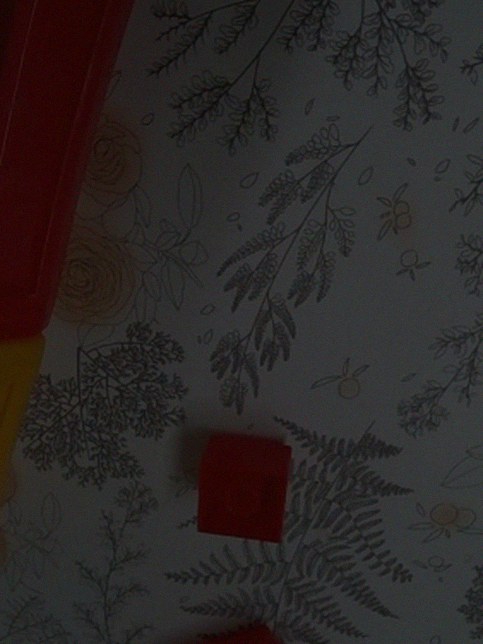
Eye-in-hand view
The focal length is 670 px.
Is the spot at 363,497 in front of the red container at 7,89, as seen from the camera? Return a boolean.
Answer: false
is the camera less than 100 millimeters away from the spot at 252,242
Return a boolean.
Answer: false
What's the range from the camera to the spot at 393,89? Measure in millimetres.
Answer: 201 millimeters
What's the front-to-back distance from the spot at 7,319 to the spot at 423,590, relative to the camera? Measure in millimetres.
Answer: 66 millimeters
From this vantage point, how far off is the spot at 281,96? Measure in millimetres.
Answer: 206 millimeters
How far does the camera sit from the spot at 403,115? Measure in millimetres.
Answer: 203 millimeters
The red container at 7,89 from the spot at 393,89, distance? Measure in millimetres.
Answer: 108 millimeters
